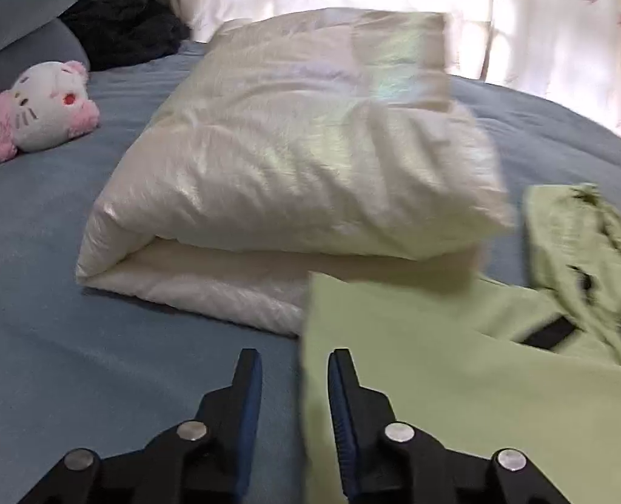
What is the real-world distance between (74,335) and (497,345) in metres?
0.273

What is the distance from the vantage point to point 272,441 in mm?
173

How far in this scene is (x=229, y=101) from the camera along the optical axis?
0.735 ft

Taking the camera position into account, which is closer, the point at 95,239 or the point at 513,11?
the point at 95,239

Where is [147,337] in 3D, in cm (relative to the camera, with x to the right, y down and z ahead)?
(-10.3, 5.4, 21.8)

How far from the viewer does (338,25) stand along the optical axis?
26.8cm

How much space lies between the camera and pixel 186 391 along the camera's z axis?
0.193 meters

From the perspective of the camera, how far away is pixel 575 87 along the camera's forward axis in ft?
2.779

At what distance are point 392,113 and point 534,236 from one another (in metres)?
0.197

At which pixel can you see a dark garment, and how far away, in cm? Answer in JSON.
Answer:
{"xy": [120, 20], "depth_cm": 79.0}

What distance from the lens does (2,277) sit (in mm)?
240

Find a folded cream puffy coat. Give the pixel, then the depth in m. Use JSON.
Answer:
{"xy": [291, 171], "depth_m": 0.178}

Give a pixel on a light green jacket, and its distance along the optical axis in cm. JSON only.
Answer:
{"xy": [473, 401], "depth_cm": 18.1}

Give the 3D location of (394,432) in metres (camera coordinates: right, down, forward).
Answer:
(0.019, 0.039, 0.074)

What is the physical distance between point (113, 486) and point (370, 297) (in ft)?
0.547

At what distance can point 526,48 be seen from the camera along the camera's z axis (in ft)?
2.791

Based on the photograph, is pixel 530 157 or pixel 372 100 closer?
pixel 372 100

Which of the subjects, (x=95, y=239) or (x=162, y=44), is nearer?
(x=95, y=239)

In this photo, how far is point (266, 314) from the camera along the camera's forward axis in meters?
0.222

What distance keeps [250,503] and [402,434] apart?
11.7cm
